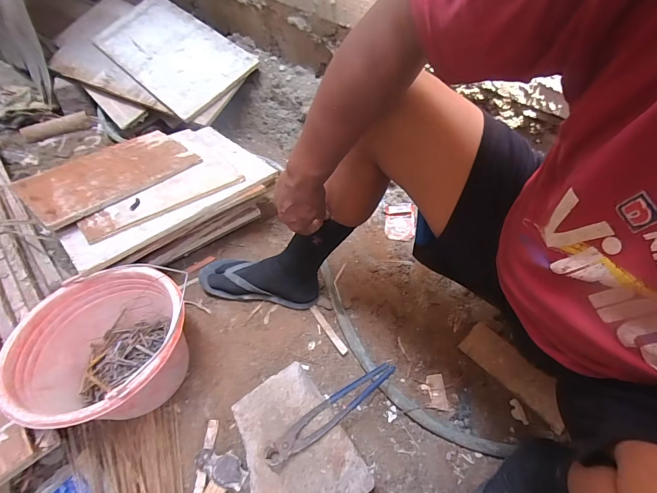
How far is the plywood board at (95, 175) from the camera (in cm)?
73.1
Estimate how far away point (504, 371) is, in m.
0.638
